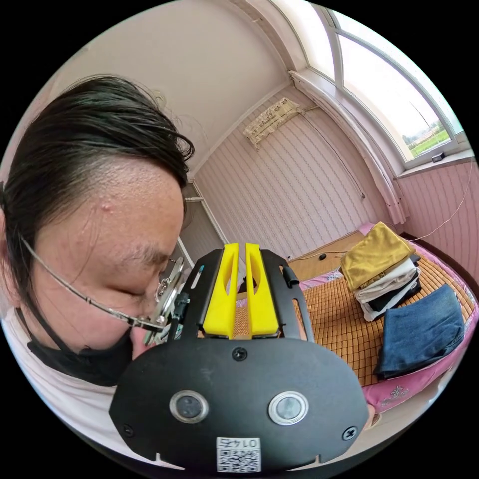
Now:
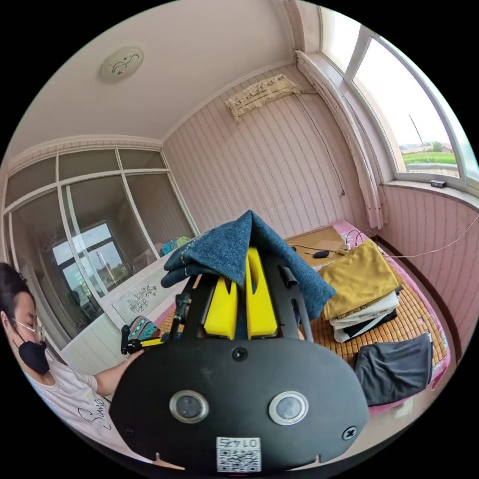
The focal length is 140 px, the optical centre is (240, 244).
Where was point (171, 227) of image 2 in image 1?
[210, 248]
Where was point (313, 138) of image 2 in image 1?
[325, 151]
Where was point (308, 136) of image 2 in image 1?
[320, 150]
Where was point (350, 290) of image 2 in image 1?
[368, 264]
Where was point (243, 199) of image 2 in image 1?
[272, 217]
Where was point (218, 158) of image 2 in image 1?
[246, 184]
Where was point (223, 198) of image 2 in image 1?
[254, 218]
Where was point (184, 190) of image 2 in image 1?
[219, 215]
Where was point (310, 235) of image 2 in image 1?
[338, 242]
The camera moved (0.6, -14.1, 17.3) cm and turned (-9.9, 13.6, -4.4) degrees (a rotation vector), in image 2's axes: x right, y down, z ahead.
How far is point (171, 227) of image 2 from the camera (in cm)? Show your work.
Same point in image 1: (210, 248)
Lens distortion: too large to triangulate
Estimated depth ≈ 226.8 cm
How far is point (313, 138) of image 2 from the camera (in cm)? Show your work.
Same point in image 1: (325, 151)
Lens distortion: too large to triangulate
Estimated depth ≈ 142.4 cm
